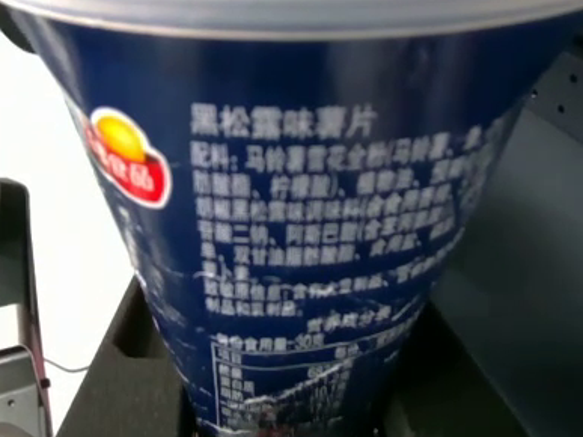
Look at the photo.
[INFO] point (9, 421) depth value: 15.7 in
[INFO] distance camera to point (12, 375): 16.4 in
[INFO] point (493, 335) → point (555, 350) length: 1.0 in
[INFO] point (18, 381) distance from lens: 16.5 in
